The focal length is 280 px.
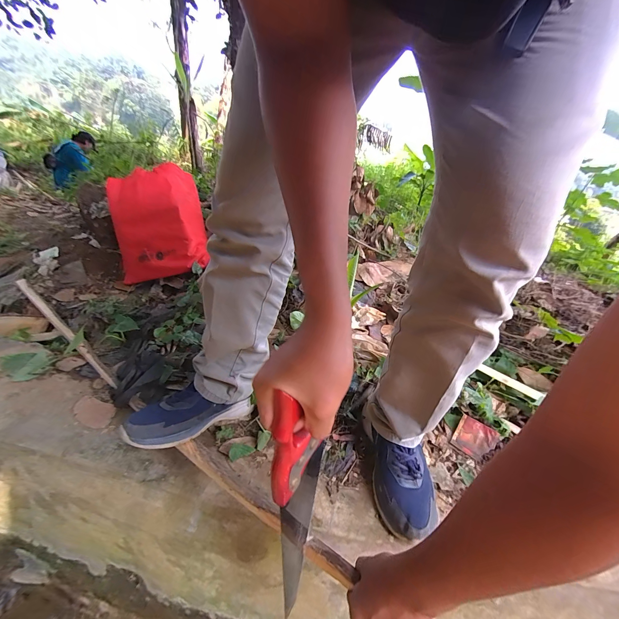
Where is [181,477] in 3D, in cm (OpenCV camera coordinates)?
(-24.7, 32.4, 53.1)

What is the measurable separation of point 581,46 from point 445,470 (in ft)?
2.253

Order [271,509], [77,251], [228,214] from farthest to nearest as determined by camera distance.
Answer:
[77,251] → [271,509] → [228,214]

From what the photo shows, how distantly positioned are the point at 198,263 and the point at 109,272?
0.435 metres

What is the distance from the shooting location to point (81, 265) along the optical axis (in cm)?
120.5

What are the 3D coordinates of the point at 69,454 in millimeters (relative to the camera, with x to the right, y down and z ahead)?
(-462, 279, 531)

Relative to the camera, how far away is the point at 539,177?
0.284 metres

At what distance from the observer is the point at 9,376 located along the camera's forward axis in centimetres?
67.9

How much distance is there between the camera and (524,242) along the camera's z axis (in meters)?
0.302

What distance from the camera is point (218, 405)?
58.1 centimetres

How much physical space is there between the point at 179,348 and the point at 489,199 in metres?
0.811

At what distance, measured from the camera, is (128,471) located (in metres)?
0.523

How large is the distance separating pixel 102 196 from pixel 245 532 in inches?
57.95

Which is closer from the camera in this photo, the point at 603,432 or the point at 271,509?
the point at 603,432

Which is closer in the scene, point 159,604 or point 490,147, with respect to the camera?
point 490,147

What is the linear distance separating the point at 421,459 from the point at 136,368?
2.246ft

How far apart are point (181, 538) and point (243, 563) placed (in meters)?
0.130

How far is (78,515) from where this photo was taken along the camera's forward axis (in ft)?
1.873

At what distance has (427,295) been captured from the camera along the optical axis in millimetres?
402

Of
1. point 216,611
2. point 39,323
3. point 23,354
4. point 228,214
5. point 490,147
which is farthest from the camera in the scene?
point 39,323

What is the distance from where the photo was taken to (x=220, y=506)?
496mm

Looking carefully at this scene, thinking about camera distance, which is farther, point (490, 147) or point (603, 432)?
point (490, 147)

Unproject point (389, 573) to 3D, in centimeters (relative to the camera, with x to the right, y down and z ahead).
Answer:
(9.2, 30.3, 31.6)
